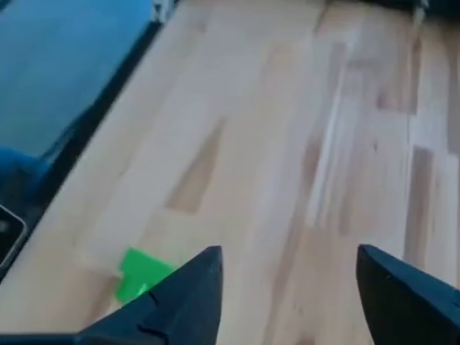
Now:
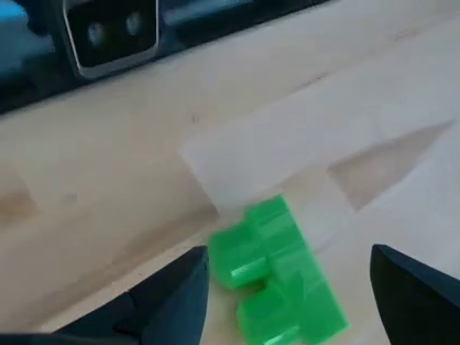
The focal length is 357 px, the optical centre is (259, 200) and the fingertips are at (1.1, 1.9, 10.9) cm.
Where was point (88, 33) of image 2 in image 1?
out of view
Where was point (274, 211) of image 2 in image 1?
[139, 259]
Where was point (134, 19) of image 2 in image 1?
[1, 223]
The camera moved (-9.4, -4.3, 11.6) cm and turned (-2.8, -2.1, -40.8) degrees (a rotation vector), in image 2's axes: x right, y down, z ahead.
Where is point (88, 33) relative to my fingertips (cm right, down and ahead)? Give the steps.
Match in image 1: out of view, so can't triangulate
Estimated depth ≈ 15.5 cm
Right of the camera = (x − centre x) × depth ÷ focal length = (88 − 259) × 15.5 ÷ 357 = -7.4 cm
Down from the camera = (y − centre y) × depth ÷ focal length = (33 − 200) × 15.5 ÷ 357 = -7.3 cm
Offset = (right, down, depth) − fingertips = (-7.4, -7.3, 15.5) − (1.1, 1.9, 10.9) = (-8.5, -9.2, 4.6) cm
Between the fingers? no
